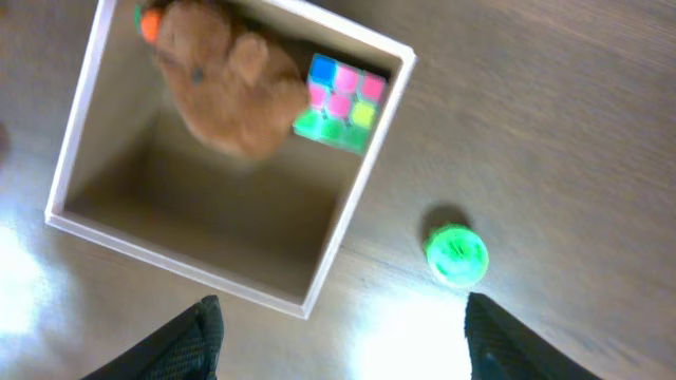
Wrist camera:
The brown plush seen at (238, 88), compared to the pastel puzzle cube seen at (349, 89), appears on the left side in the image.
best vertical move in the frame to get closer to the pastel puzzle cube seen at (349, 89): up
